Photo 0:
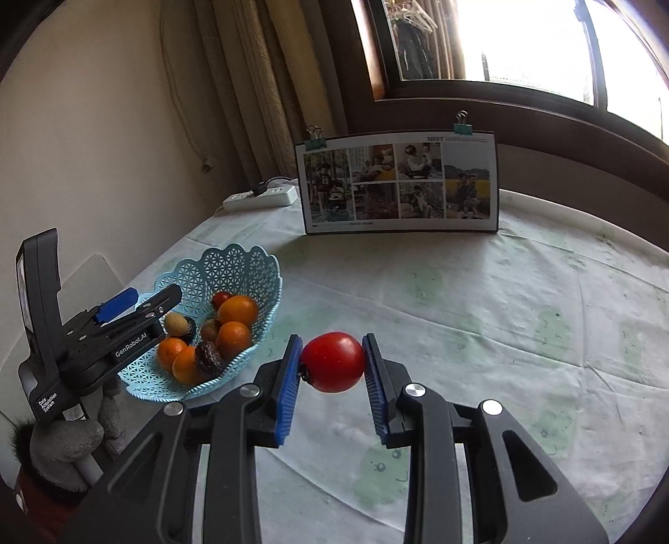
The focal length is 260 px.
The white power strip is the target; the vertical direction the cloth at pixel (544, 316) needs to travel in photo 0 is up.
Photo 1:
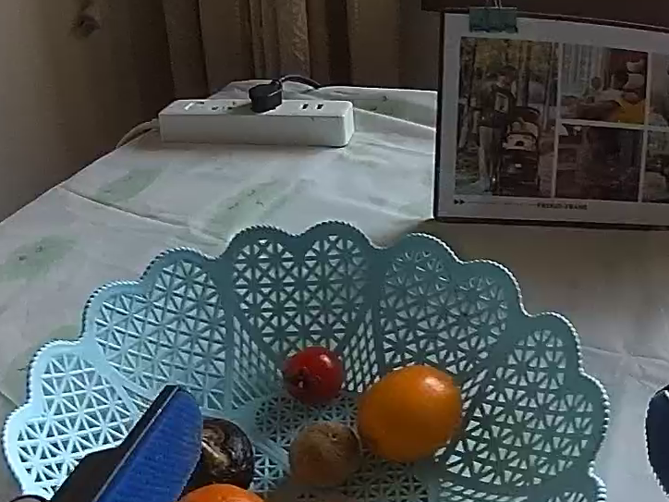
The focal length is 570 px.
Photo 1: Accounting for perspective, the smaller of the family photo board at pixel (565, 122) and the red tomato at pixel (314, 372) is the red tomato.
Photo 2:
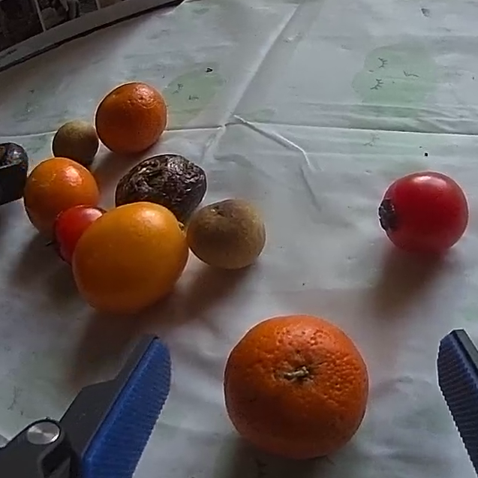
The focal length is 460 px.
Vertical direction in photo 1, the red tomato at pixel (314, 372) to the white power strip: up.
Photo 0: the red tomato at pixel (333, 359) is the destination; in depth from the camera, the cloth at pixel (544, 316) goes closer
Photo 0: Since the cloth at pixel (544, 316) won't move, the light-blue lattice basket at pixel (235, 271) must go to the right in the image to meet it.
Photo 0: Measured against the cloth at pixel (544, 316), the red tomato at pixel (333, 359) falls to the left in the image.
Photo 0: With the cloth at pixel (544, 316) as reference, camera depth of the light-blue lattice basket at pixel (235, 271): farther.
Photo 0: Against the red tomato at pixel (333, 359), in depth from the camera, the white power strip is farther.
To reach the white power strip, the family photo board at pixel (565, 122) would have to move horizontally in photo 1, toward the left.
